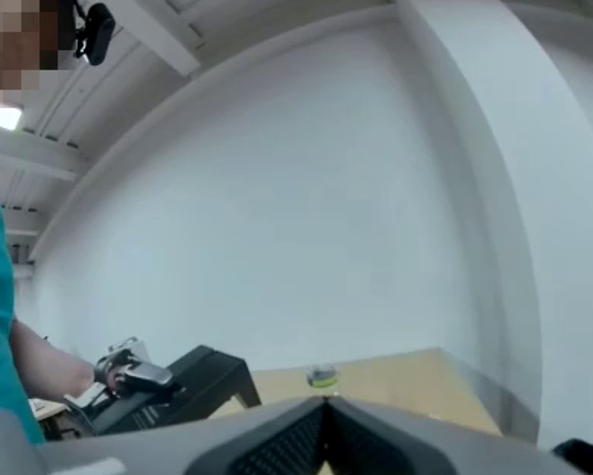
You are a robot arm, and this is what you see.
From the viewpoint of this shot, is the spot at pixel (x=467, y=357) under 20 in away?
nope
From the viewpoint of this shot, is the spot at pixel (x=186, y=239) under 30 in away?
nope
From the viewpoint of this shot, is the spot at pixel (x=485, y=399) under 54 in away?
yep
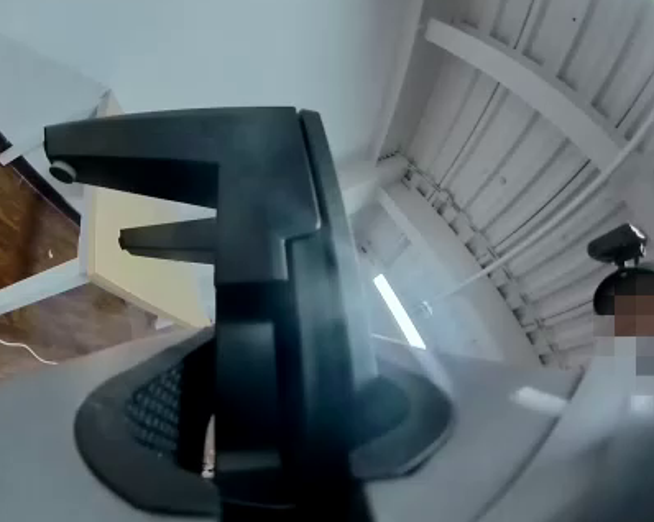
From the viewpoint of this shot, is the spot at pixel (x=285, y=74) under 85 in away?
yep
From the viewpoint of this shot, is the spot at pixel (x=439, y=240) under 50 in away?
nope
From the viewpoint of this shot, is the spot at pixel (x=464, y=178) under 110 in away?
yep
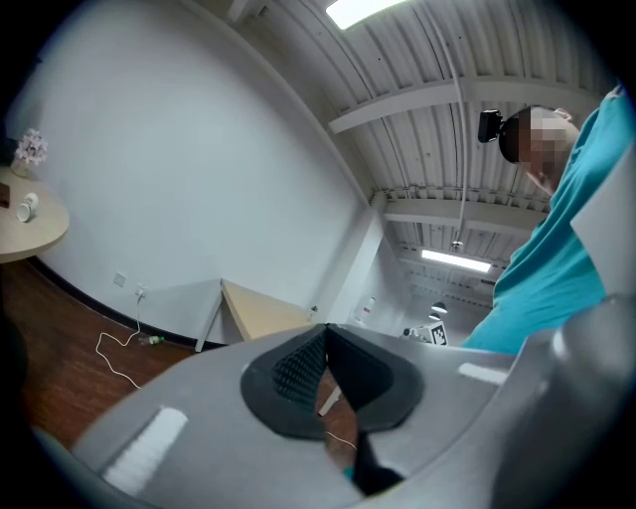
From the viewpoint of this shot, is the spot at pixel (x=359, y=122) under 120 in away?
yep
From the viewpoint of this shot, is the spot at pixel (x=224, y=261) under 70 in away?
yep
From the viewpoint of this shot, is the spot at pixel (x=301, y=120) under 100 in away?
yep
